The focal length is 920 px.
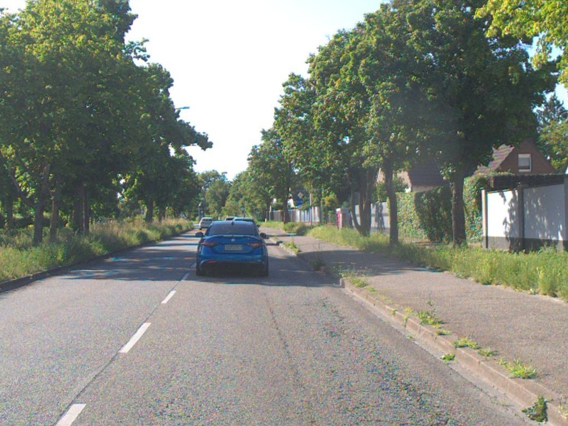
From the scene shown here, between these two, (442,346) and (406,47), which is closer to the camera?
(442,346)

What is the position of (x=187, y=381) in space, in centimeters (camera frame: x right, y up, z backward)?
(-93, -156, -893)

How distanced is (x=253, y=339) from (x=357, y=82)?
1575 centimetres

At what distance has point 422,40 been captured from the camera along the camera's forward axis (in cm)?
2478

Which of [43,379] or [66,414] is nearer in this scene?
[66,414]

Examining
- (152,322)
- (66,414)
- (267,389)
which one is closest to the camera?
(66,414)

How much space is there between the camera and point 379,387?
8754mm

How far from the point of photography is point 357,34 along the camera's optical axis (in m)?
28.5

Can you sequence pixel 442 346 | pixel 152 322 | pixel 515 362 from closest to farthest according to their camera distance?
pixel 515 362, pixel 442 346, pixel 152 322

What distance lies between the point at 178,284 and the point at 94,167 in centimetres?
1927

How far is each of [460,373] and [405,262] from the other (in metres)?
17.7

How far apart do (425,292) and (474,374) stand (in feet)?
25.2

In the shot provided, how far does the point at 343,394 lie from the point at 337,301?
30.9 feet

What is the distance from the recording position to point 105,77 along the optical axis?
3052cm

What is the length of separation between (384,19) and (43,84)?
10.6 meters

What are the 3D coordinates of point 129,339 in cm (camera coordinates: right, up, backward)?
(-201, -157, -1195)

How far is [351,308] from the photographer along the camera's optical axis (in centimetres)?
1655

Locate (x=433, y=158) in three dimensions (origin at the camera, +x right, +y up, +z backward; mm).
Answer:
(4208, 1477, -26049)

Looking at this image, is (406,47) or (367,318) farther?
(406,47)

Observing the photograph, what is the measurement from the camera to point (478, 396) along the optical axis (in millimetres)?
8415

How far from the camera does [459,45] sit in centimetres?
2484

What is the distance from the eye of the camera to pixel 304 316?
1511 cm

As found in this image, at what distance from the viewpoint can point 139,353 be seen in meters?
10.8
